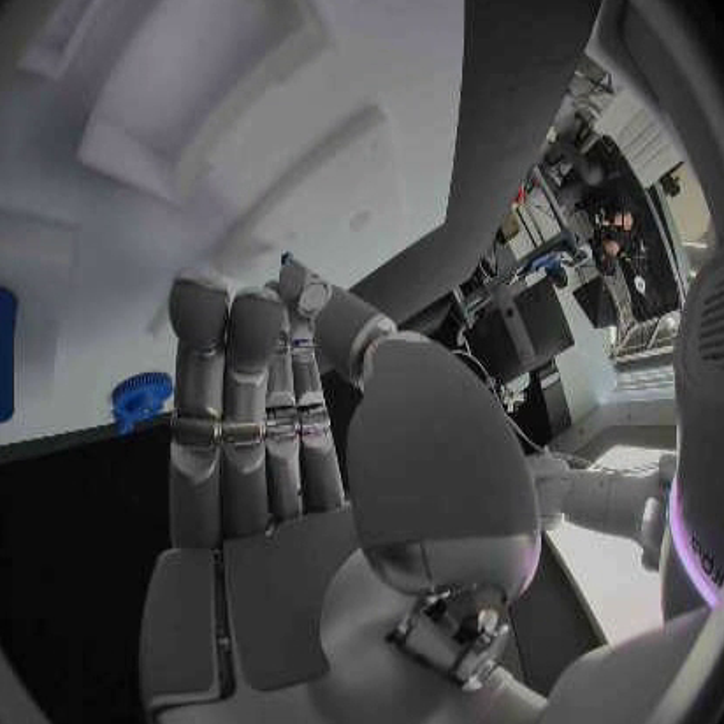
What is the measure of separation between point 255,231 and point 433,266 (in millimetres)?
303

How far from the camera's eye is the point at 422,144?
0.119 metres

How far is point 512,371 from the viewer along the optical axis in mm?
1056

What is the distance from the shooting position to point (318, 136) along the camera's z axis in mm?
87

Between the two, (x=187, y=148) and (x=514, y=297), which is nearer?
(x=187, y=148)

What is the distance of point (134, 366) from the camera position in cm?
13.3

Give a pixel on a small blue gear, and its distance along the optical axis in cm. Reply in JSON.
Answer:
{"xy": [143, 399], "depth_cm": 15.0}

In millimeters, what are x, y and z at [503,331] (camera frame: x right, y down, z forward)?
(706, -125, 1064)

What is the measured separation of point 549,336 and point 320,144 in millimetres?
1221

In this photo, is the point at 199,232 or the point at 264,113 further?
the point at 199,232

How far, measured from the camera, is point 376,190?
13.3 centimetres

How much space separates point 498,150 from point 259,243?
0.202 m

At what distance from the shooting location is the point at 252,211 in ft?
0.333

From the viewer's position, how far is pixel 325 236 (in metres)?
0.147

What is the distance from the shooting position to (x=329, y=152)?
0.305 ft

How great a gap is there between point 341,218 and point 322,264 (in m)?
0.043

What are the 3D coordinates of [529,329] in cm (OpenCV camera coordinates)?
(80.4, -12.8, 97.6)

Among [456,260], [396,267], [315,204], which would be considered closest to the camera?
[315,204]
